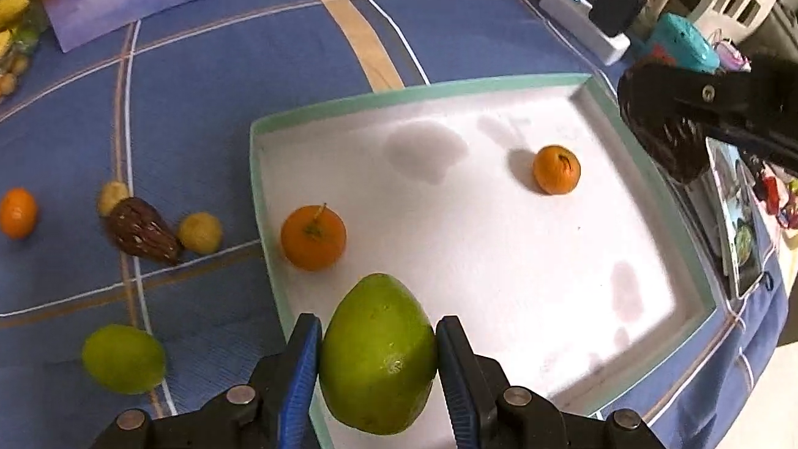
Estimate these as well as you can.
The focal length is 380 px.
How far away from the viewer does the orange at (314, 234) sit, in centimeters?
19.1 cm

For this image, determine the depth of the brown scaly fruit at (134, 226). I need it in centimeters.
18.8 cm

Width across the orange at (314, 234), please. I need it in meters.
0.035 m

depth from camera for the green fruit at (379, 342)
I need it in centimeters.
10.7 cm

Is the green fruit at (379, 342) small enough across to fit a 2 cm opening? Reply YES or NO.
NO

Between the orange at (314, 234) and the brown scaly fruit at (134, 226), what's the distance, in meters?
0.109 m

